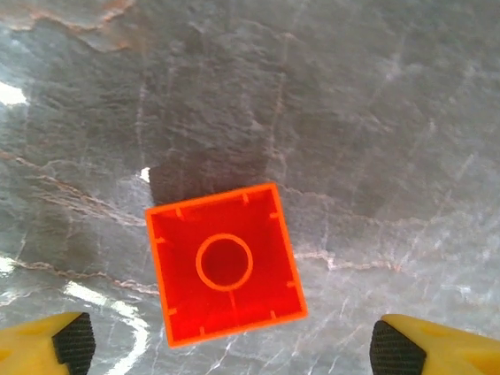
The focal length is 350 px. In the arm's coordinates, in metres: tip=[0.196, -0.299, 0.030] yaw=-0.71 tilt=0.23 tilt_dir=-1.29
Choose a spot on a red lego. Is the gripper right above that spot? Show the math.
Red lego: at (228, 279)
Spot straight below the gripper: (219, 277)
Error right in the image ≈ 0.000 m
Error up in the image ≈ 0.018 m
Image right, in the arm's axes = (cos(yaw), sin(yaw)) = (cos(-0.71), sin(-0.71)) = (0.758, -0.652)
Image up, in the arm's axes = (-sin(yaw), cos(yaw)) = (0.652, 0.758)
Move = error right × image right + error up × image up = 0.000 × (0.758, -0.652) + 0.018 × (0.652, 0.758) = (0.012, 0.014) m
Target = tip + move = (0.196, -0.299) + (0.012, 0.014) = (0.208, -0.285) m
Distance to move = √(0.012² + 0.014²) = 0.018 m
Lined up (within 0.02 m)? 0.018 < 0.02, so yes
